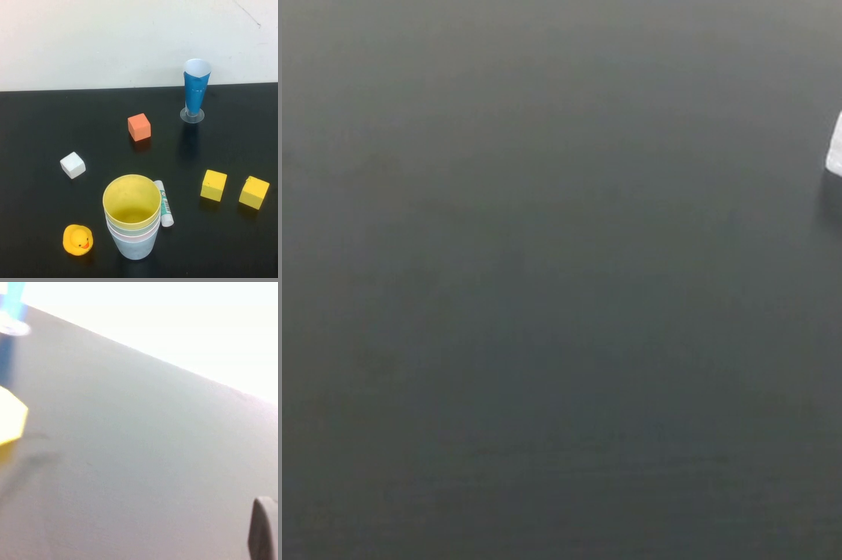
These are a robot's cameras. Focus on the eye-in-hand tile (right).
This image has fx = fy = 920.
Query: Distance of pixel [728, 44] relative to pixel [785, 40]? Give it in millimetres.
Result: Approximately 32 mm.
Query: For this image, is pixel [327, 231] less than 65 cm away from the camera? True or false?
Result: true
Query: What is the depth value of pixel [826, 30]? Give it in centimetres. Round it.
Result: Pixel [826, 30] sits about 50 cm away.
